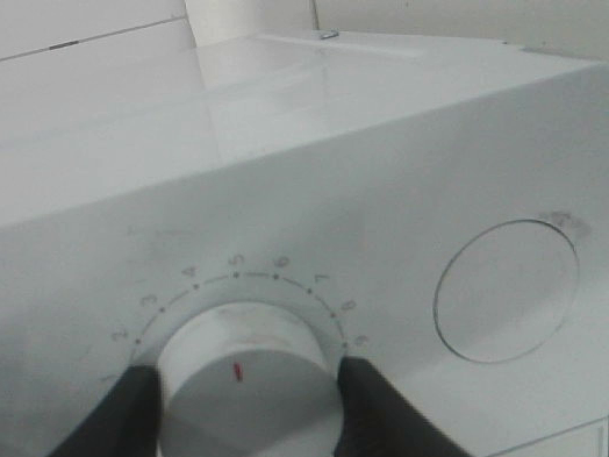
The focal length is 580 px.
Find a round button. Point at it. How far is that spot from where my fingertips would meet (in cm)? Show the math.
Where the fingertips would meet: at (239, 408), depth ≈ 12.0 cm
Round button: at (507, 288), depth ≈ 12.5 cm
Ahead = object depth - fingertip depth = 12.5 - 12.0 = 0.5 cm
Right of the fingertips ≈ 5.7 cm
Down from the fingertips ≈ -2.5 cm
Distance = √(ahead² + right² + down²) = √(0.5² + 5.7² + (-2.5)²) = 6.2 cm
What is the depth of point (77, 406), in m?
0.119
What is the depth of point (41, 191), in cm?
11.8
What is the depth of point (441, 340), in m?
0.128
